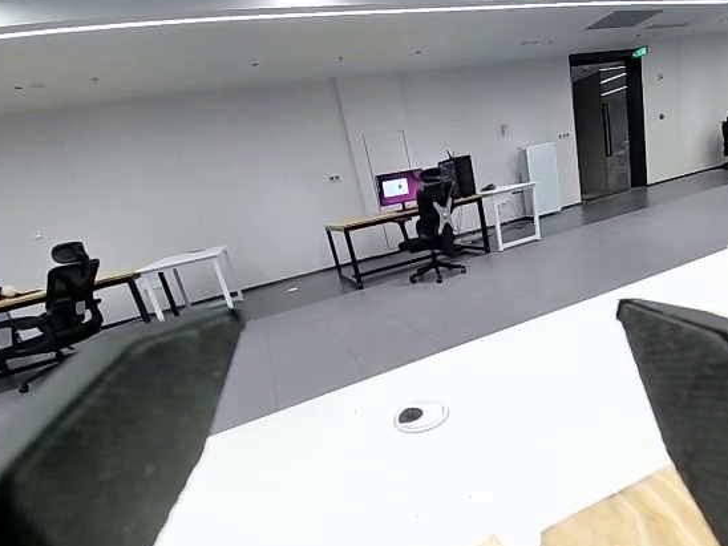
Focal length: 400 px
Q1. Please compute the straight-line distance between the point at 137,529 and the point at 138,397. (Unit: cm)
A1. Approx. 2.0 cm

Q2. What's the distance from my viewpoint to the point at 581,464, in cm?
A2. Approx. 29.4 cm

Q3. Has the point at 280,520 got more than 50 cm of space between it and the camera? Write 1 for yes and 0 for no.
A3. 0

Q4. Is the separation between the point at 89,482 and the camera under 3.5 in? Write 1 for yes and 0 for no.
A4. 1

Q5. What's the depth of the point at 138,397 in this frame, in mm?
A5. Approx. 64 mm

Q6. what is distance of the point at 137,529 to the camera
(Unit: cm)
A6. Approx. 6.2 cm

